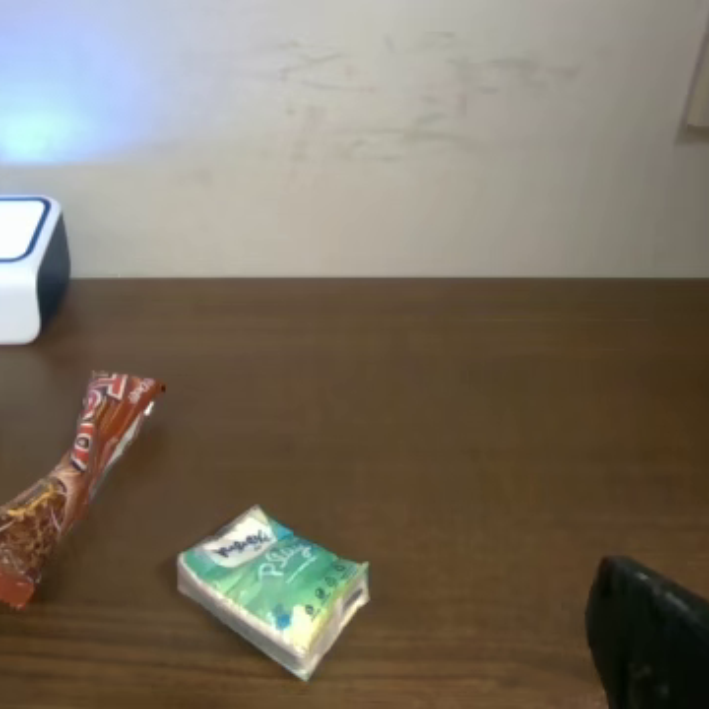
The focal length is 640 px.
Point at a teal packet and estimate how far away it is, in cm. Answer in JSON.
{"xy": [280, 589], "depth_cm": 27.0}
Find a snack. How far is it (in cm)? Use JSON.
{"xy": [4, 550], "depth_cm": 30.5}
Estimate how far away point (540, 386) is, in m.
0.47
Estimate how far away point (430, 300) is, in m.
0.60
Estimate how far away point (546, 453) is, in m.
0.40
